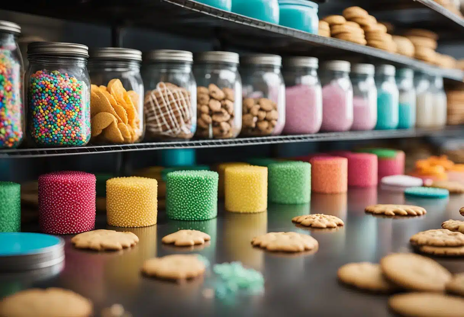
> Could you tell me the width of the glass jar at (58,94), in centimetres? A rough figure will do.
About 8 centimeters
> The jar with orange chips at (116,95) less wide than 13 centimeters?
Yes
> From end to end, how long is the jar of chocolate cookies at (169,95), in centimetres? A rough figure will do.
About 14 centimeters
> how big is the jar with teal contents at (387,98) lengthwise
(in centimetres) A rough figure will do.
About 13 centimeters
